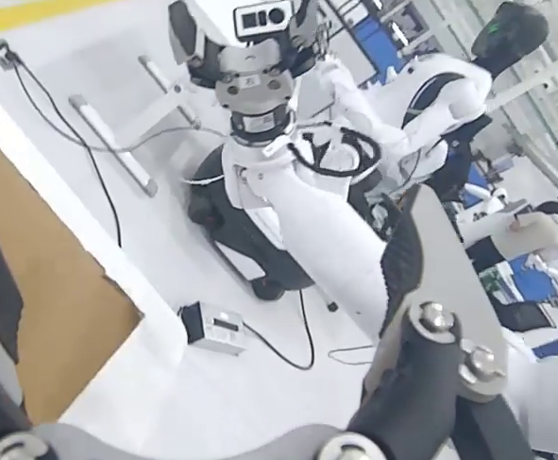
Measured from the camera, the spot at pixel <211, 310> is 5.4 feet away.
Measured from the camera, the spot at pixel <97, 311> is 0.9 feet away.
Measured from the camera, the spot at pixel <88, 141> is 5.2 feet away.
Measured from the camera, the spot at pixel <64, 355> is 0.8 feet away.
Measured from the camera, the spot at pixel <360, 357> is 9.0 feet away.
